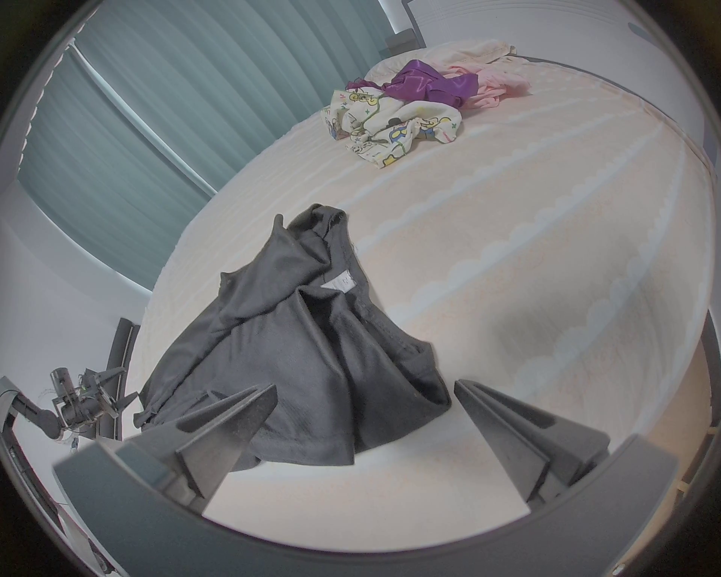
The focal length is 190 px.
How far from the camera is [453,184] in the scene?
0.539ft

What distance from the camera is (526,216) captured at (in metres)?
0.12

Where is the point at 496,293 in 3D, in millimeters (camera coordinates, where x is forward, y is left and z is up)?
(109, -87, -3)

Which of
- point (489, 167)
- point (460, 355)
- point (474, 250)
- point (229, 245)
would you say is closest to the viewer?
point (460, 355)

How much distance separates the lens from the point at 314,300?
0.497 ft

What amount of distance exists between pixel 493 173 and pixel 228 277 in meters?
0.33

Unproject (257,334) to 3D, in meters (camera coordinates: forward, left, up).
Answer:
(0.175, 0.100, -0.045)

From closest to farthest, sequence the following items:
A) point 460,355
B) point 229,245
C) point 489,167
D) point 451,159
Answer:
1. point 460,355
2. point 489,167
3. point 451,159
4. point 229,245

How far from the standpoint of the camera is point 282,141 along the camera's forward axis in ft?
2.50

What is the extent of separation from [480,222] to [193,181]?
1921mm

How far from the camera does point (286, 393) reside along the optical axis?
0.13 metres

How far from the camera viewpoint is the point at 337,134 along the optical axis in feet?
1.14

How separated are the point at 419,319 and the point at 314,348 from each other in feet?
0.25

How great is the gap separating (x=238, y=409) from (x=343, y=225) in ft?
0.59

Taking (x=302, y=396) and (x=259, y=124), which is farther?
(x=259, y=124)

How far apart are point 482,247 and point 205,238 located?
0.72 m

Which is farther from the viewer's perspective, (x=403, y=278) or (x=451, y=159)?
(x=451, y=159)

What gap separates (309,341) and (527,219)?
192 mm

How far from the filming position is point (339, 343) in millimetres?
131

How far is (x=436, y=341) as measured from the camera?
4.46 inches

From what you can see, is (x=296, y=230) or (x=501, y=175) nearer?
(x=501, y=175)

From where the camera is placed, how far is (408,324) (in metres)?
0.13

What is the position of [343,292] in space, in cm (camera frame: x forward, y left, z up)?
(15.7, 1.3, -0.3)
